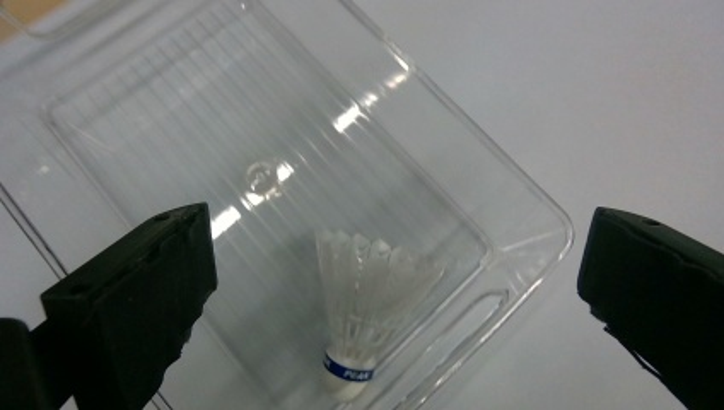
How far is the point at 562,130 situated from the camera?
23.5 cm

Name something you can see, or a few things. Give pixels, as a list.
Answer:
- clear plastic tray (530, 214)

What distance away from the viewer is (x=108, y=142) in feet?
0.718

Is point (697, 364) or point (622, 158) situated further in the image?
point (622, 158)

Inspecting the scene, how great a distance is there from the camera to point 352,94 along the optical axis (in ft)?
0.764

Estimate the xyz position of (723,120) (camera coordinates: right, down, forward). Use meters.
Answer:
(0.239, -0.055, 0.242)

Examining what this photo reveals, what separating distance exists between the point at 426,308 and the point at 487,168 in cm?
9.3

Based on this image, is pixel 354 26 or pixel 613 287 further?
pixel 354 26

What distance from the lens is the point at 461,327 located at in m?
0.206

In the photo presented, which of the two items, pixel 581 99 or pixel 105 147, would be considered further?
pixel 581 99

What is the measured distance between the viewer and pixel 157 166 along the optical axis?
217 millimetres

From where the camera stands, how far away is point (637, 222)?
0.072m

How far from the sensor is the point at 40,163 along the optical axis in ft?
0.703

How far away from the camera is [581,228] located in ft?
0.728

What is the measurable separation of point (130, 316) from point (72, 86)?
0.762 ft

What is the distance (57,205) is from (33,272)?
3.8cm

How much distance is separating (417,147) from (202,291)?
0.552 ft

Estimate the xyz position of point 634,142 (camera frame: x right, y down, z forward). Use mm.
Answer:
(176, -40, 236)
